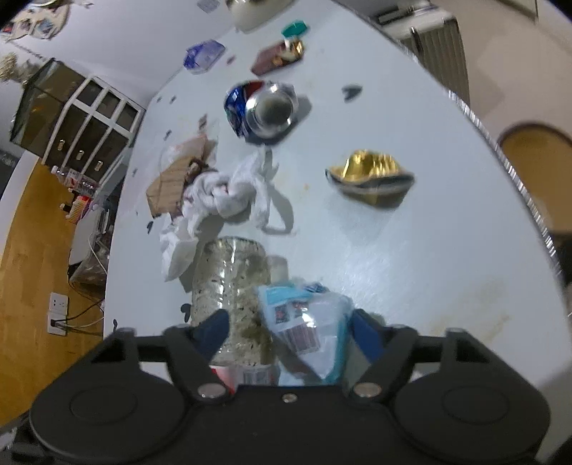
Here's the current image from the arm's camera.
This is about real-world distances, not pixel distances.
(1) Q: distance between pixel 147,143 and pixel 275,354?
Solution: About 0.664 meters, straight-line.
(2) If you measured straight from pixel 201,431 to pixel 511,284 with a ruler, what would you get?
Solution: That's roughly 0.195 meters.
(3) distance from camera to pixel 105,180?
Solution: 0.758 meters from the camera.
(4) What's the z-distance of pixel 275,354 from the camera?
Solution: Somewhere near 0.211 meters.
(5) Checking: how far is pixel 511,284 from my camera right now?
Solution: 0.137 meters or so.
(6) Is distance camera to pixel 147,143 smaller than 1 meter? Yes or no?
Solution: yes
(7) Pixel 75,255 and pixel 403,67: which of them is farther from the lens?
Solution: Pixel 75,255 is the farther one.
